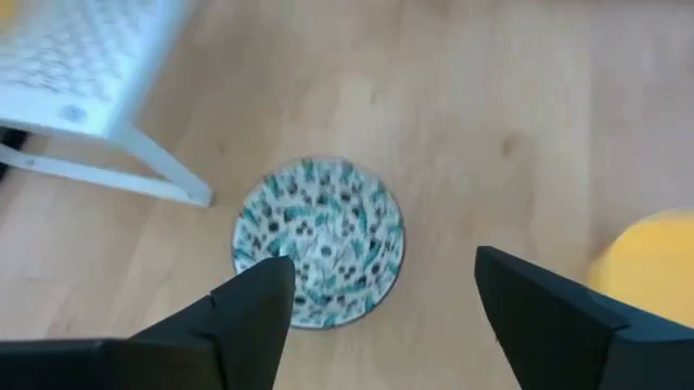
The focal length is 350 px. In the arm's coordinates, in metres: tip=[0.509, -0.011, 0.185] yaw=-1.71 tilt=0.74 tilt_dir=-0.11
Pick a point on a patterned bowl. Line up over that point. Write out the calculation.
Patterned bowl: at (321, 218)
Going straight down, the gripper lands at: (370, 304)
Error right in the picture ≈ -0.038 m
Error up in the picture ≈ 0.071 m
Picture right, in the arm's axes = (cos(yaw), sin(yaw)) = (cos(-1.71), sin(-1.71)) = (-0.139, -0.990)
Picture up, in the arm's axes = (-sin(yaw), cos(yaw)) = (0.990, -0.139)
Move = error right · picture right + error up · picture up = -0.038 · (-0.139, -0.990) + 0.071 · (0.990, -0.139) = (0.076, 0.028) m
New position = tip + move = (0.509, -0.011) + (0.076, 0.028) = (0.585, 0.017) m
Distance to move = √(0.076² + 0.028²) = 0.081 m
Lined up before the move (within 0.02 m)? 0.081 ≥ 0.02, so no
